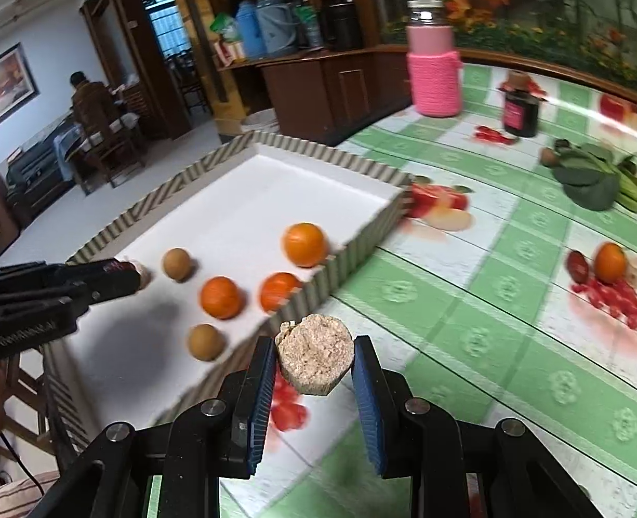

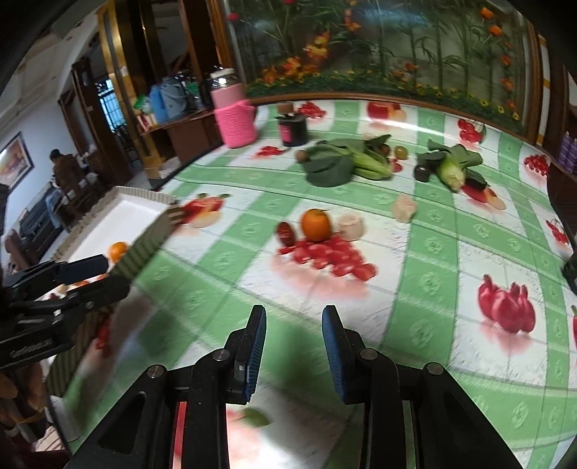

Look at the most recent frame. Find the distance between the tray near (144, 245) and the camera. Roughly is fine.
232 mm.
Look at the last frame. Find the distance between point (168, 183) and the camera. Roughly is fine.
389 mm.
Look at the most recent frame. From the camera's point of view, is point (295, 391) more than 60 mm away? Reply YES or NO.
YES.
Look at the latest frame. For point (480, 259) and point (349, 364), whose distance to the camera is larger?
Point (480, 259).
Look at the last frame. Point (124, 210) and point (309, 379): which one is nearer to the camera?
Point (309, 379).
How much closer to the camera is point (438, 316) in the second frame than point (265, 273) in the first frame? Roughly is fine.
107 mm.
